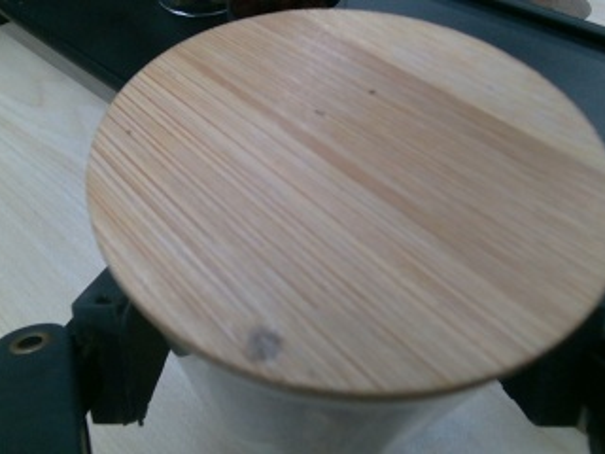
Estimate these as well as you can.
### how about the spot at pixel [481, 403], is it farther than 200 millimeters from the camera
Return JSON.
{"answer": false}

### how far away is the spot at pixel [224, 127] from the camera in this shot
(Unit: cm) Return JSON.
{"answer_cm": 6.8}

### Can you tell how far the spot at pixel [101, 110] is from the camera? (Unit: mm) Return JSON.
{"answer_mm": 217}

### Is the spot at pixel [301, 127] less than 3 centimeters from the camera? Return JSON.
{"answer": false}

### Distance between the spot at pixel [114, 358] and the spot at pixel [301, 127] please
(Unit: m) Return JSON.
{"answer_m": 0.050}

